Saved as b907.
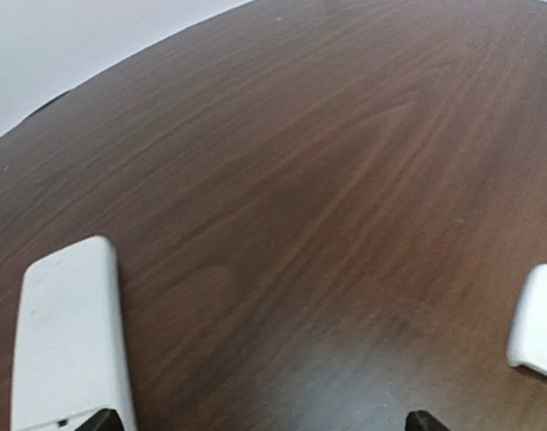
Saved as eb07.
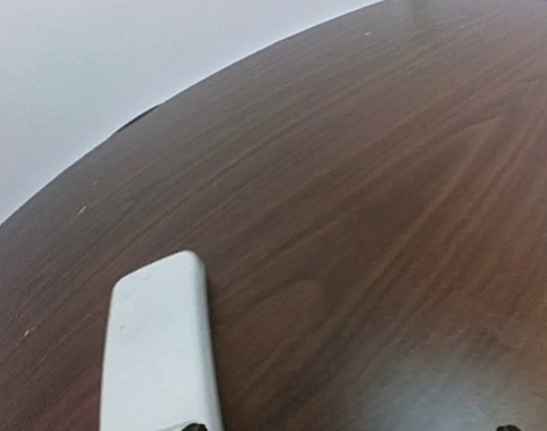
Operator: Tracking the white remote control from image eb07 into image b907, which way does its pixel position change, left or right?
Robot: left
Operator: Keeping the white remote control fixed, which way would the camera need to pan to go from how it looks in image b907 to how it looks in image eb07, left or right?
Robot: left
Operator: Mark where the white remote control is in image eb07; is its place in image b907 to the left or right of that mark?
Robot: left
